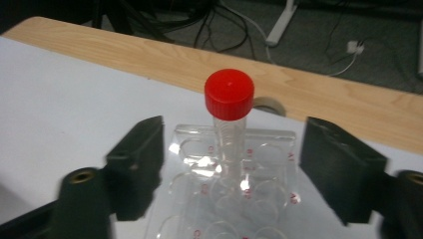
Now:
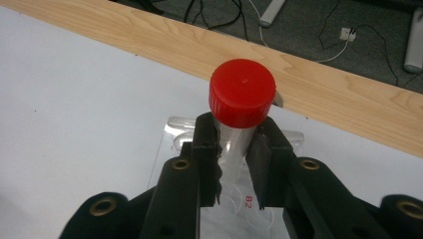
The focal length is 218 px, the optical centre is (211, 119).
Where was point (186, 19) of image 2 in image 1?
[195, 45]
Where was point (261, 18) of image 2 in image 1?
[267, 39]
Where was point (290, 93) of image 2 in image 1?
[292, 103]
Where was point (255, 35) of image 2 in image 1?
[263, 55]
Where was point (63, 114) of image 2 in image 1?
[86, 133]
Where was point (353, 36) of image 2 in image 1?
[361, 48]
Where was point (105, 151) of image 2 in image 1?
hidden
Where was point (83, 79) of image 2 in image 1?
[103, 102]
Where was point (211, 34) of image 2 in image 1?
[216, 55]
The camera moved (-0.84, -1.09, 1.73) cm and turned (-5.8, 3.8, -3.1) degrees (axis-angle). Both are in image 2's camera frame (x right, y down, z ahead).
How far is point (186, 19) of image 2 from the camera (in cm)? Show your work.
Match in image 1: (195, 45)
Lens distortion: small
Without the rotation = (195, 45) rotated by (5.8, -3.8, 3.1) degrees = (184, 18)
Shift in x = 184 - 186 = -2 px, too small to triangulate
Depth ≈ 126.9 cm
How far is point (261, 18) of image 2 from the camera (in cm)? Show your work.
Match in image 1: (267, 39)
Lens distortion: small
Without the rotation = (267, 39) rotated by (5.8, -3.8, 3.1) degrees = (259, 17)
Shift in x = 259 - 261 = -2 px, too small to triangulate
Depth ≈ 119.8 cm
